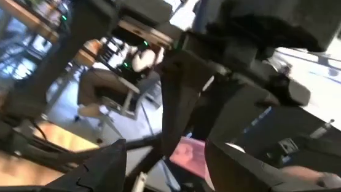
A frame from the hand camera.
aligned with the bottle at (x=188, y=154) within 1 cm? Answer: no
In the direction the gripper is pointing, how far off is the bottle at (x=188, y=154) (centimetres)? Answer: 3.1
